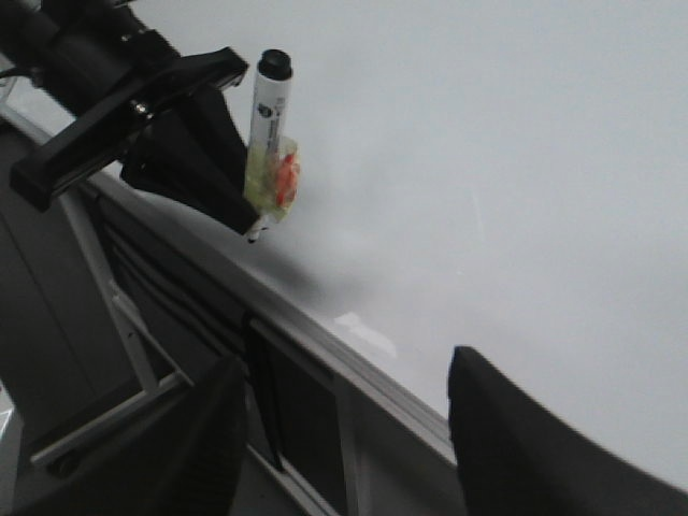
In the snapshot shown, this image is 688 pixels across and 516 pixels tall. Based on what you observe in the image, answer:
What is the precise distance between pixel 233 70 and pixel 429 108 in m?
0.135

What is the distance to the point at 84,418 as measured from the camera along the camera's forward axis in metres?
1.210

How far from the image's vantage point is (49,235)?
99.8 cm

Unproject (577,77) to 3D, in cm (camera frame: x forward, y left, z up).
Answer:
(31.2, -13.5, 9.9)

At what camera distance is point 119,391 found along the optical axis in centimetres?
126.3

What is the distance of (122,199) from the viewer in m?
0.519

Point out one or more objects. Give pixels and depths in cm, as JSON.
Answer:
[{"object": "marker", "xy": [268, 118], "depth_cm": 24.3}]

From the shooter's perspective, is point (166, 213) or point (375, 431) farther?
point (166, 213)

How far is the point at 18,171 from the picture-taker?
244 mm

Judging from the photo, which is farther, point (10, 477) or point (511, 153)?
point (10, 477)

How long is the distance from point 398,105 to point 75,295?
0.948 meters

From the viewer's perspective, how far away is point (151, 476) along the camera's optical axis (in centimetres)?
6.9

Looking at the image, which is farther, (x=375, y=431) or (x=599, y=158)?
(x=375, y=431)

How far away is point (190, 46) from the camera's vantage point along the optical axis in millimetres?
557

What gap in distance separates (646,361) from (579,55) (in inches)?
7.06

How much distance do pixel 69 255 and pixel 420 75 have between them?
2.981 ft

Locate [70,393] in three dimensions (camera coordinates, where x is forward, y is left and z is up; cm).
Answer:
(117.5, 61.5, -32.6)

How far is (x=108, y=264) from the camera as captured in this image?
98.3 centimetres
